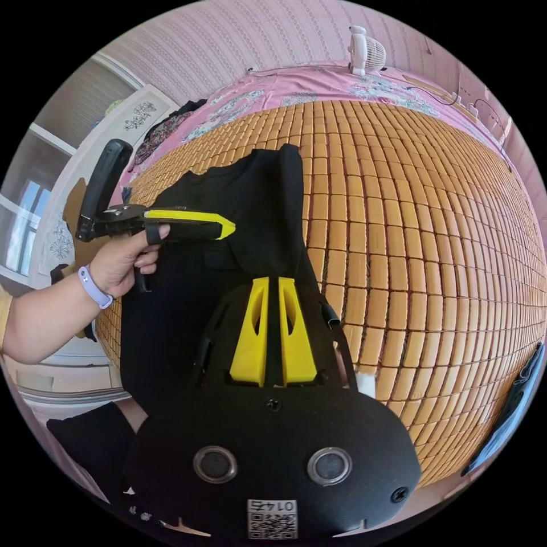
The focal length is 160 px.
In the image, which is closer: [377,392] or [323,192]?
[377,392]

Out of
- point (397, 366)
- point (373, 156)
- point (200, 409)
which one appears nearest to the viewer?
point (200, 409)

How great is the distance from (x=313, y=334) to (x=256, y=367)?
3.1 centimetres

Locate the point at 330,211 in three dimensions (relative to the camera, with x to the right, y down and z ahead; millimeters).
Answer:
(70, -84, 181)

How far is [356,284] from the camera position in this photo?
0.508 ft

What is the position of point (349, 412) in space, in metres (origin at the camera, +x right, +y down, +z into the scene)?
(0.025, 0.045, 0.039)

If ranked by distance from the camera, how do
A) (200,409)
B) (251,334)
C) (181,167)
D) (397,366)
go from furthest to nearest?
(181,167) > (397,366) > (251,334) > (200,409)

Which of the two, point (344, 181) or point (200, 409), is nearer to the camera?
point (200, 409)

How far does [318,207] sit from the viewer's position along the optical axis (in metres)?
0.187

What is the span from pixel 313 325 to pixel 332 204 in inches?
6.51

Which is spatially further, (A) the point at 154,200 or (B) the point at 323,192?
(A) the point at 154,200

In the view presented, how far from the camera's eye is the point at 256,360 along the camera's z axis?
63 millimetres

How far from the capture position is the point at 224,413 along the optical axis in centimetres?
4.0

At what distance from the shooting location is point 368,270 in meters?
0.154

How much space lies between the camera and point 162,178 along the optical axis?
384mm

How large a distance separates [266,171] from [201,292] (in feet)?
0.688

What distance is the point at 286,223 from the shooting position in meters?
0.183

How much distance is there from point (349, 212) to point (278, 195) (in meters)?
0.094

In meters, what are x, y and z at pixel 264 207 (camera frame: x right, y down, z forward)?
(-0.014, -0.100, 0.208)

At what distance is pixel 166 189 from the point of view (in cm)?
32.5

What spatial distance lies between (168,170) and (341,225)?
56.4 cm

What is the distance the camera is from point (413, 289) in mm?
132

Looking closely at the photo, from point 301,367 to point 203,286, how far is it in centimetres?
19.3
